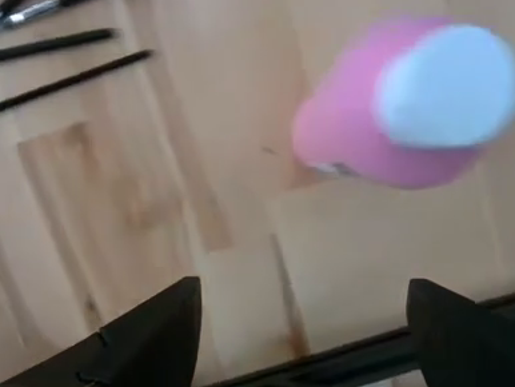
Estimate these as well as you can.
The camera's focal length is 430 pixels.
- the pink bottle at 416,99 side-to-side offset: right 2.7 cm
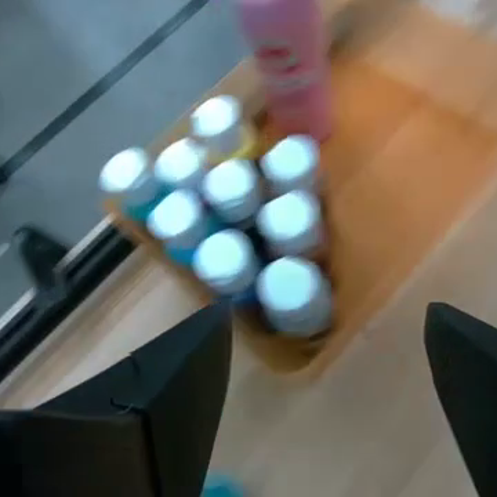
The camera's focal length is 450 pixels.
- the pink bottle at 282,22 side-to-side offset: left 1.5 cm
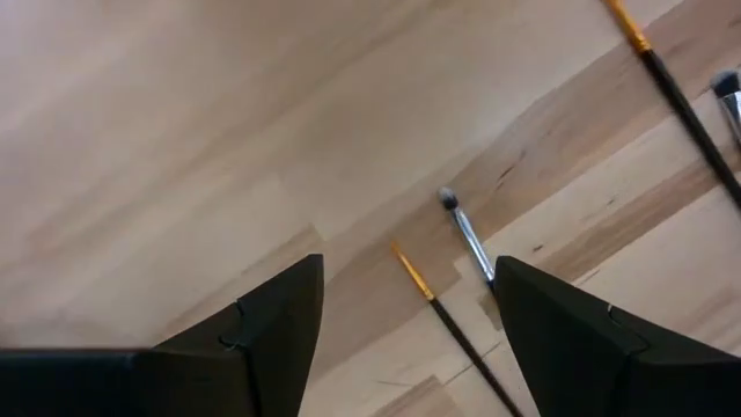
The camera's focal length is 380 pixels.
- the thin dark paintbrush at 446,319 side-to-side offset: right 2.7 cm
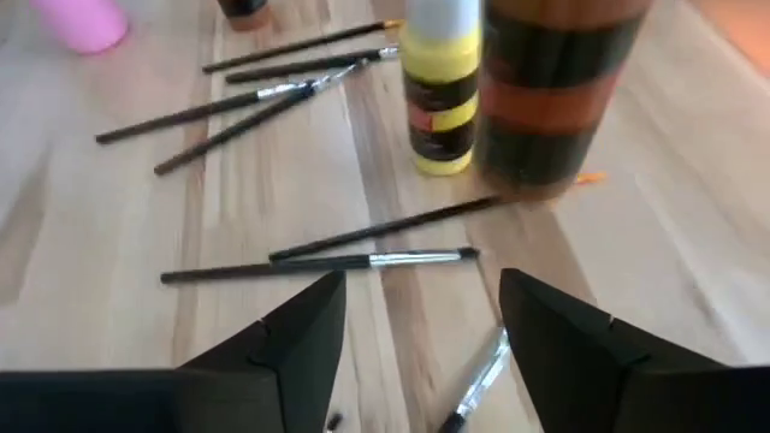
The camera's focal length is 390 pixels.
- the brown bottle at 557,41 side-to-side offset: right 3.9 cm
